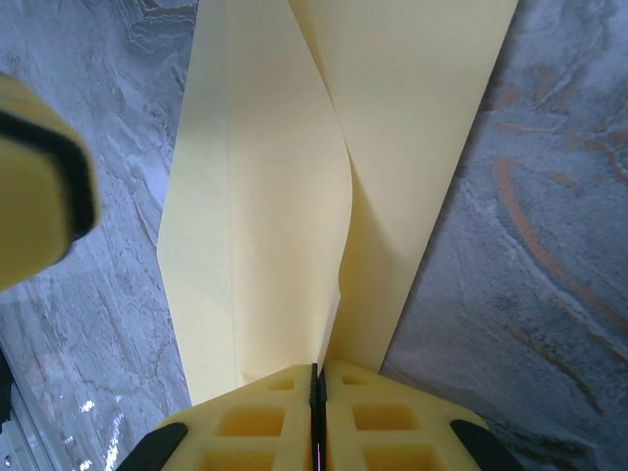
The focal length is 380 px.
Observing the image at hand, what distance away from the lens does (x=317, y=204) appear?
0.092 m

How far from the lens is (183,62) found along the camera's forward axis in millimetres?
125

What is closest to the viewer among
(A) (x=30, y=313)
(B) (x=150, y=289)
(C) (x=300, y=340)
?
(C) (x=300, y=340)

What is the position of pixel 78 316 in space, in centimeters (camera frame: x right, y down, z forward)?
(-12.6, 4.3, 20.3)

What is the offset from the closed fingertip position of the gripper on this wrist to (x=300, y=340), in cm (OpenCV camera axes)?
(-0.5, -0.8, 0.5)

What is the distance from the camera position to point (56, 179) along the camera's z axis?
0.049 meters

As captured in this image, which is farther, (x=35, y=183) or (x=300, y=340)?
(x=300, y=340)

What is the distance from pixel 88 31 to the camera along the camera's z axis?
168 mm

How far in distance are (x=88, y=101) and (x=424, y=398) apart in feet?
0.610

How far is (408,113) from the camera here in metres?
0.077

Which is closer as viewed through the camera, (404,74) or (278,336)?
(404,74)

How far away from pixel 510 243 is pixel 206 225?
0.288 feet

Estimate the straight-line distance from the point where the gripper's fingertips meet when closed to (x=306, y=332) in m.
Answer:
0.012

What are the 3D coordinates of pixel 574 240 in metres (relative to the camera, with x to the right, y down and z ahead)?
(0.042, 0.001, 0.061)

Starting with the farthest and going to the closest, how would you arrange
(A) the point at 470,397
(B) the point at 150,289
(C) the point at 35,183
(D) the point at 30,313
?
(D) the point at 30,313, (B) the point at 150,289, (A) the point at 470,397, (C) the point at 35,183

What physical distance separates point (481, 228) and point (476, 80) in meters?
0.027

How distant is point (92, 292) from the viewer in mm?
189

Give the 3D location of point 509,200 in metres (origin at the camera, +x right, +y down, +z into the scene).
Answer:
(0.034, -0.006, 0.067)

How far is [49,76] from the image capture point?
203mm

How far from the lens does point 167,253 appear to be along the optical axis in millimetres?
139

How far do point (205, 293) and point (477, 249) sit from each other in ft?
0.285

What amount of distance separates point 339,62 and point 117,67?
113 millimetres

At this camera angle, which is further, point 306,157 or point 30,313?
point 30,313

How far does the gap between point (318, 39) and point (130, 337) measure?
0.469ft

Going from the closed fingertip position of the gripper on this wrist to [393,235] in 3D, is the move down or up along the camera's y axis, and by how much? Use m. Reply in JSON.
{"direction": "up", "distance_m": 0.035}

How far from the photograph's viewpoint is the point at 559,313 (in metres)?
0.063

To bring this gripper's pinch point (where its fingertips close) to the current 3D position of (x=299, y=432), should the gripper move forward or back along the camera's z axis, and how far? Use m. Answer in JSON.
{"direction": "back", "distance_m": 0.032}
